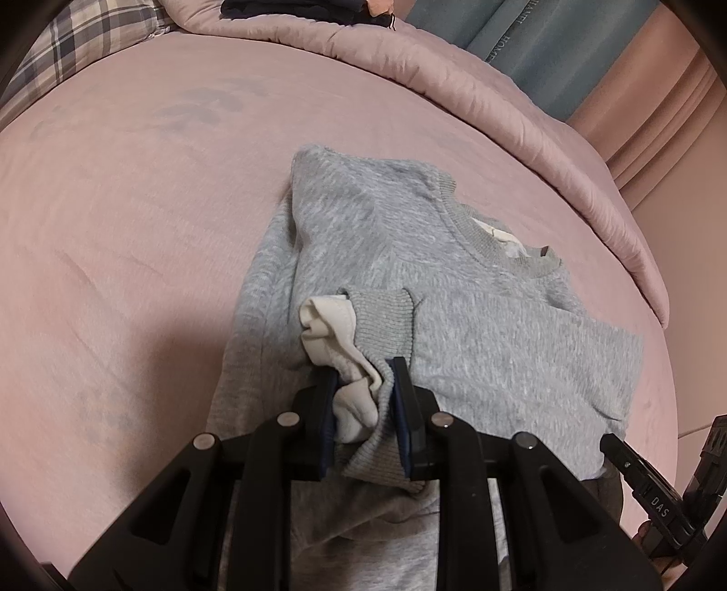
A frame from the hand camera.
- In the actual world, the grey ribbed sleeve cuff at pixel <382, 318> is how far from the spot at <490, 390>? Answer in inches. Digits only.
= 2.8
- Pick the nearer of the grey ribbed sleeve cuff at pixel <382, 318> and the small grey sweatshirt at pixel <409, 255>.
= grey ribbed sleeve cuff
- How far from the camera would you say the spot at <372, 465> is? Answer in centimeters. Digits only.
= 9.1
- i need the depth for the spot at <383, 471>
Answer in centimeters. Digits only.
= 9.1
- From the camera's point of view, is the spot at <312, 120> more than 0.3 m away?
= no
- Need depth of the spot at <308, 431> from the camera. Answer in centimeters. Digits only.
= 7.3
